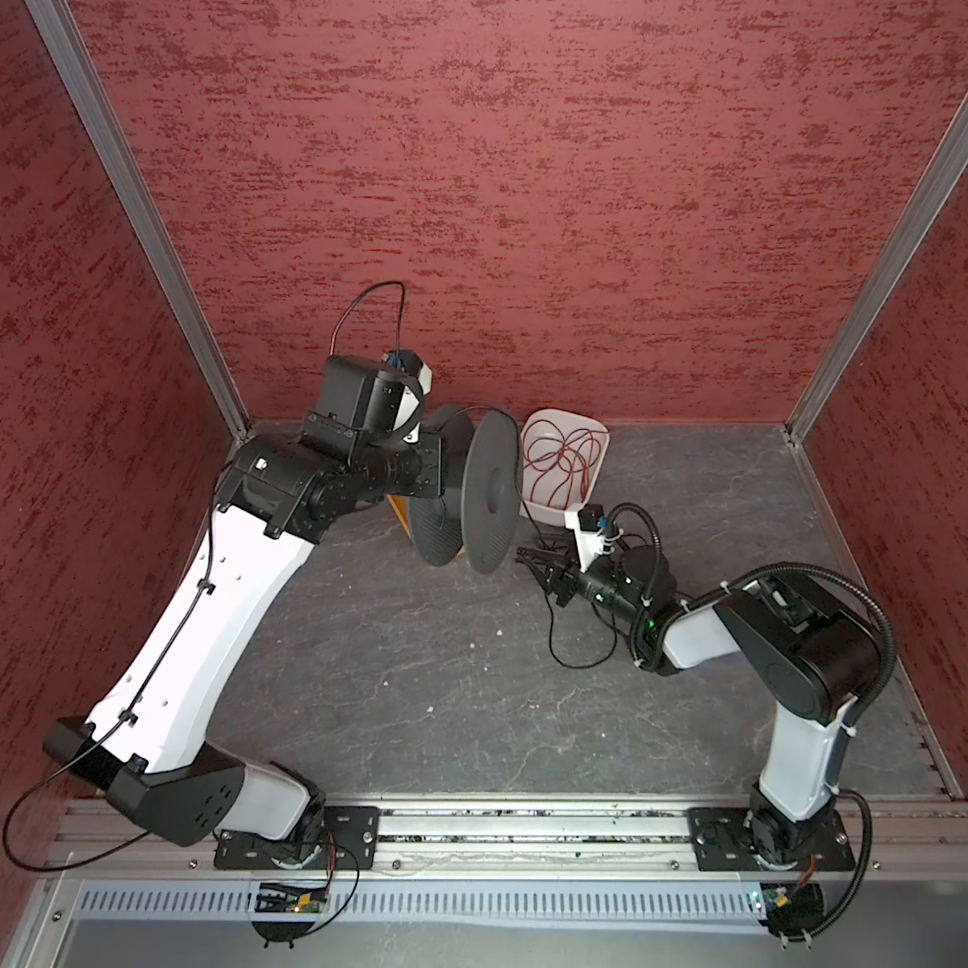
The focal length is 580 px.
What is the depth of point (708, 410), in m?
1.24
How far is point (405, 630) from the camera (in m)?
0.95
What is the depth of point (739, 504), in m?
1.11
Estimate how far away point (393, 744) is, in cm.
83.9
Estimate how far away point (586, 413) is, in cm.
121.5
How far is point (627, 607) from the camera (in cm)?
79.2
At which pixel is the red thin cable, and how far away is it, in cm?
(573, 450), 117.8 cm
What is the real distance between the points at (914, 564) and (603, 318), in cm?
65.0
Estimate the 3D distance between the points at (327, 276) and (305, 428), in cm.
61.6
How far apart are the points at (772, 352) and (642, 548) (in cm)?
60.2
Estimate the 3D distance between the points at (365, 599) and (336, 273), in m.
0.56
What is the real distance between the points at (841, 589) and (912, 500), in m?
0.19
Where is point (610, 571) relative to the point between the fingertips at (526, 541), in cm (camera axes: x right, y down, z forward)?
11.4, 3.5, -6.9
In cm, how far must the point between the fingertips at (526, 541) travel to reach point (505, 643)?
17.7
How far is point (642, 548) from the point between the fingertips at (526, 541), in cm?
19.4
